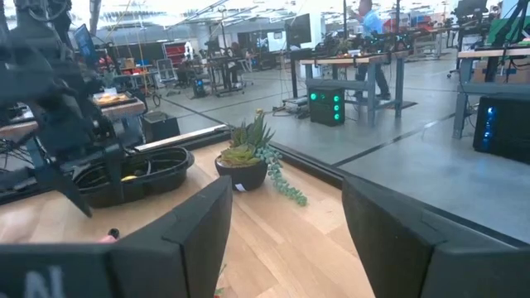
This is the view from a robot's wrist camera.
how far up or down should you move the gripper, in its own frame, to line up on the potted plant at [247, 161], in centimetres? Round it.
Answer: down: 14 cm
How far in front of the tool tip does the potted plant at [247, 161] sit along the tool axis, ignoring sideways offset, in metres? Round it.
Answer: 0.35 m
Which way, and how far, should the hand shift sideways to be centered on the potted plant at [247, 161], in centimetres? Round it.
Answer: left: 4 cm
